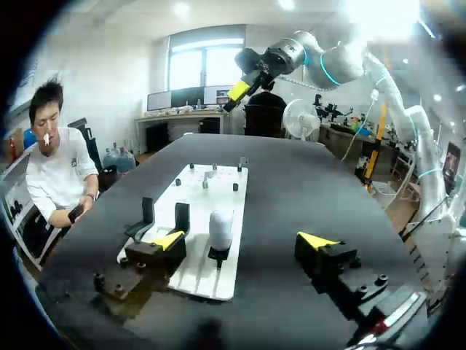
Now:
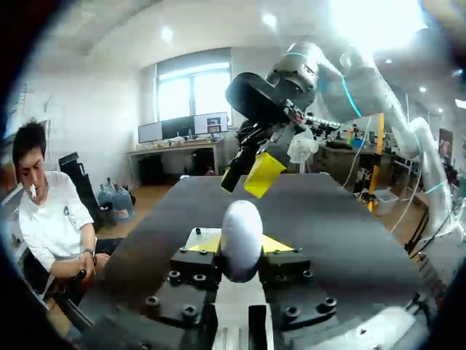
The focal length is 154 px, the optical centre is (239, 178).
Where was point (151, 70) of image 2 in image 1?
[164, 42]
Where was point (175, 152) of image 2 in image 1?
[183, 120]
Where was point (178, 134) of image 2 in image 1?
[186, 103]
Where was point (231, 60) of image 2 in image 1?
[246, 36]
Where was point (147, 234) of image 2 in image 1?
[147, 170]
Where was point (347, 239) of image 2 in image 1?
[328, 190]
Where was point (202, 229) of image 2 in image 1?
[195, 164]
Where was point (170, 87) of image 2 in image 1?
[182, 58]
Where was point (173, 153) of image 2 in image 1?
[180, 121]
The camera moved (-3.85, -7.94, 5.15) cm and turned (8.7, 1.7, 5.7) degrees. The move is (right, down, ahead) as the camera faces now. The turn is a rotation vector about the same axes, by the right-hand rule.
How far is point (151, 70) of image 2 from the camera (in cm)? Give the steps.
Match in image 1: (164, 42)
Lens distortion: too large to triangulate
Depth: about 226.0 cm
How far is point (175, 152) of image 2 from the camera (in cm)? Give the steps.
Match in image 1: (183, 120)
Lens distortion: too large to triangulate
Depth: about 284.9 cm
